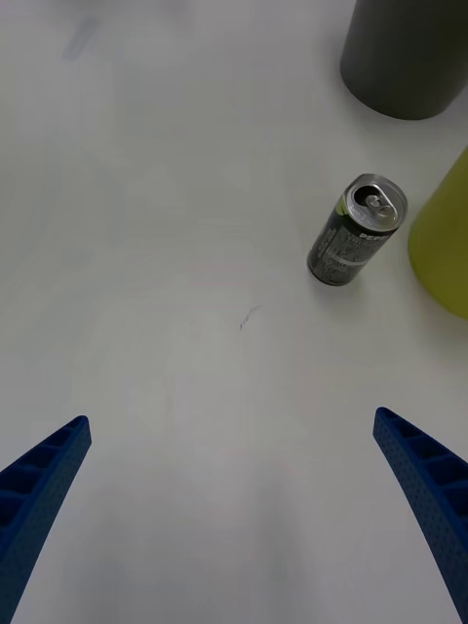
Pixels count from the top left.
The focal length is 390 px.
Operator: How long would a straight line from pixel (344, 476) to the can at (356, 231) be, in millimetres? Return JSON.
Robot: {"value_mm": 199}
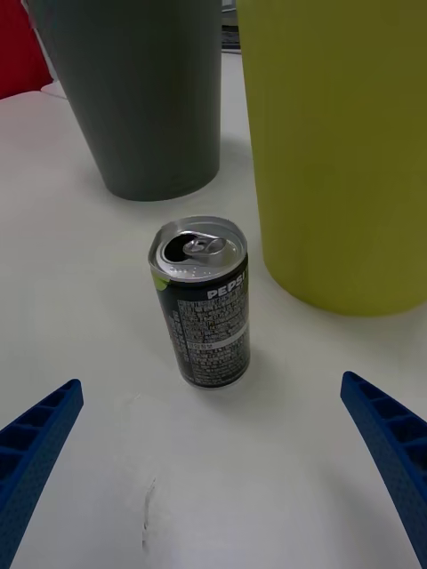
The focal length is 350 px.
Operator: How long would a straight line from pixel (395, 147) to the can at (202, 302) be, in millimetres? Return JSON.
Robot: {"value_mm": 121}
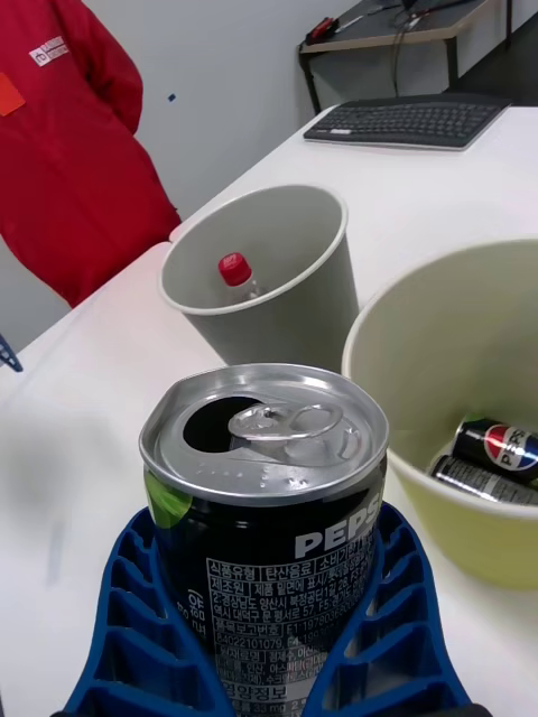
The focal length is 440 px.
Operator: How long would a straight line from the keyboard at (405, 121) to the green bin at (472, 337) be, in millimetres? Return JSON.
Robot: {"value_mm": 751}
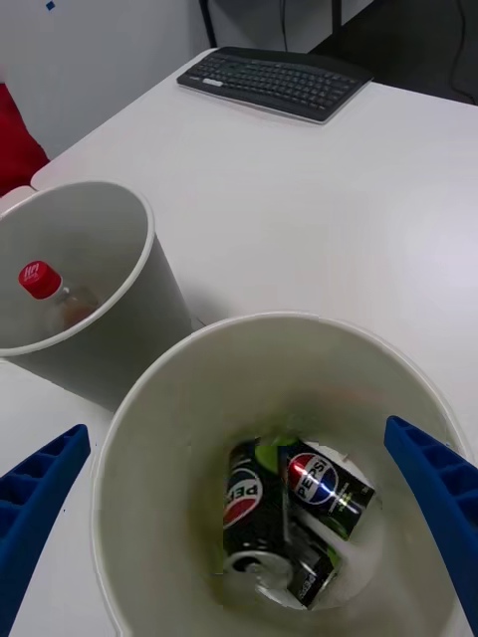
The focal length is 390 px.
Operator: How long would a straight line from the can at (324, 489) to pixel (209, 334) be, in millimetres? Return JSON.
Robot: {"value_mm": 185}
